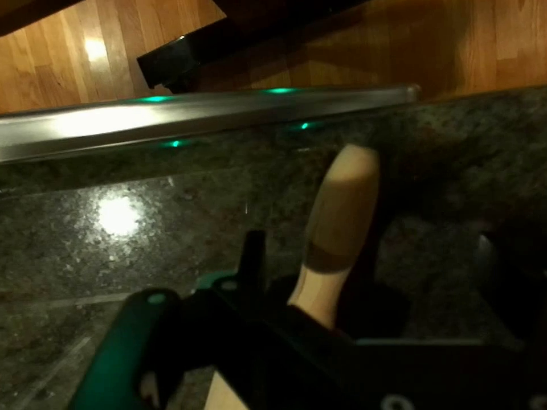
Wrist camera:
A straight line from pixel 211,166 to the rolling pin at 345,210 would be 7 centimeters long.
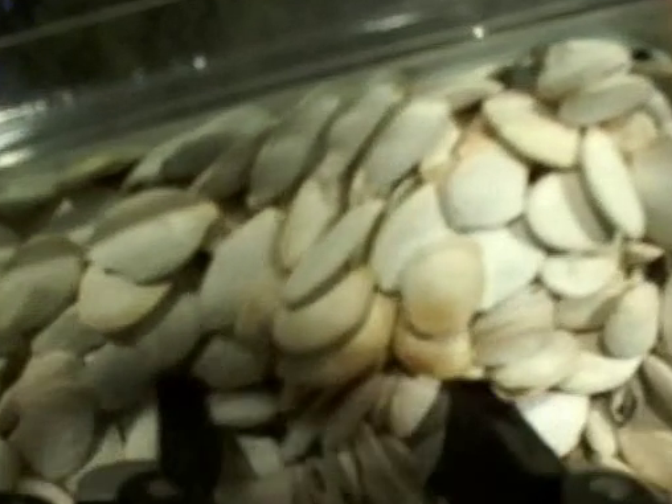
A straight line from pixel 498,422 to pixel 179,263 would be 5 centimeters long.
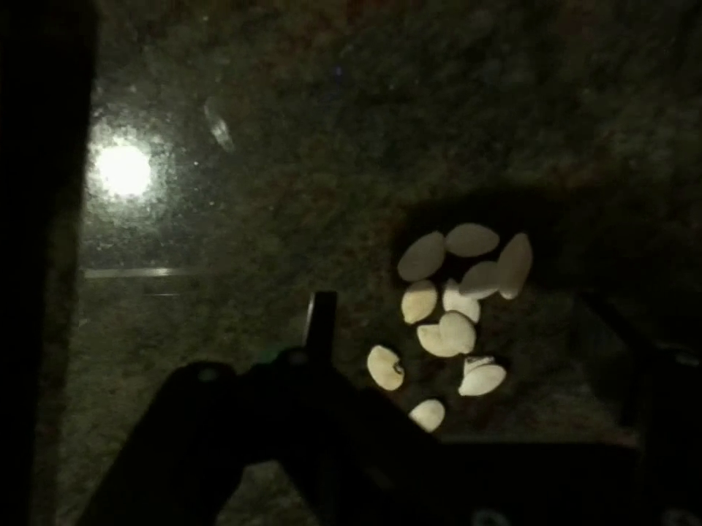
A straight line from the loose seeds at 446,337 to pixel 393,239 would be 4 centimeters long.
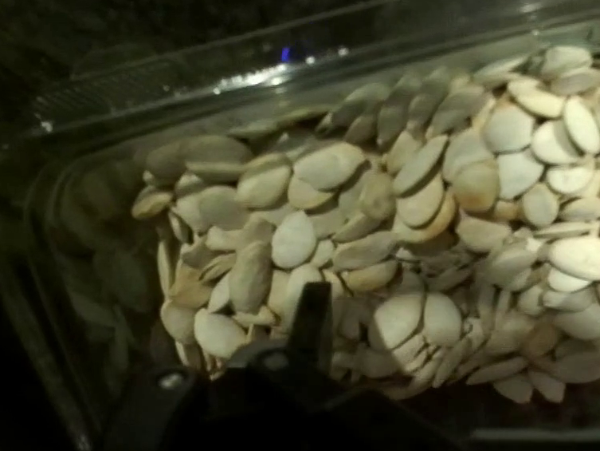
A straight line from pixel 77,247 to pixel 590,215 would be 14 centimeters long.
